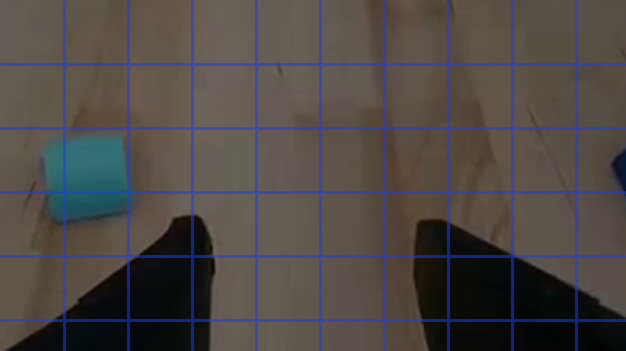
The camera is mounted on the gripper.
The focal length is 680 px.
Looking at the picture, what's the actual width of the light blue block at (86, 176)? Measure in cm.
3.0
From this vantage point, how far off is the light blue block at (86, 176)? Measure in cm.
24.9
